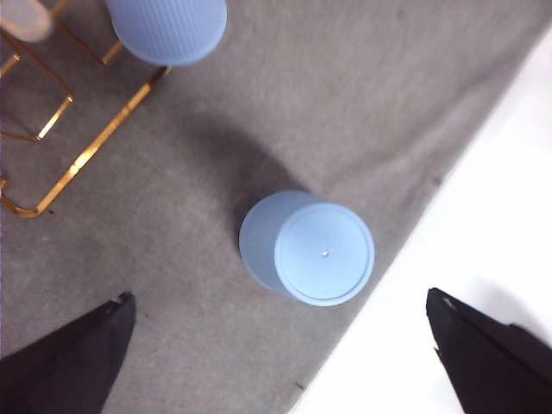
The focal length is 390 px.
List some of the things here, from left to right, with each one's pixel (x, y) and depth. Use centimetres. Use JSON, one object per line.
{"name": "gold wire rack", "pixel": [19, 49], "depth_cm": 31.3}
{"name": "light blue cup", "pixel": [157, 32], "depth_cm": 25.8}
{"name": "light blue cup", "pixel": [306, 247], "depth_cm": 21.3}

